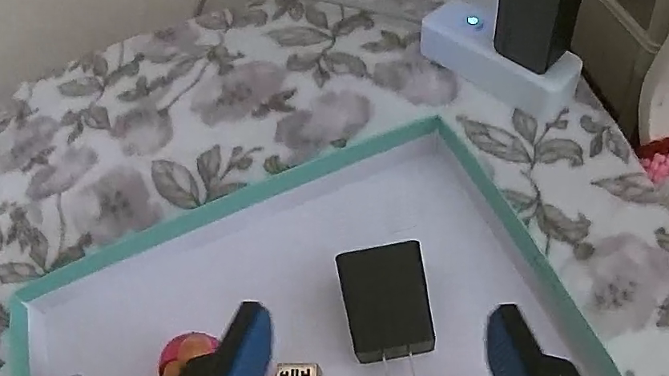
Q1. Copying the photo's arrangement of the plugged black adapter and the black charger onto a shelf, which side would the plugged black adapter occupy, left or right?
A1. right

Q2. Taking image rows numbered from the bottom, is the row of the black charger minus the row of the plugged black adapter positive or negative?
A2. negative

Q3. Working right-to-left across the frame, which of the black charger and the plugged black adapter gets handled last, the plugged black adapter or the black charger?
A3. the black charger

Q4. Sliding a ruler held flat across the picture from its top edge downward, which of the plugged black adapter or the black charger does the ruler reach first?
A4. the plugged black adapter

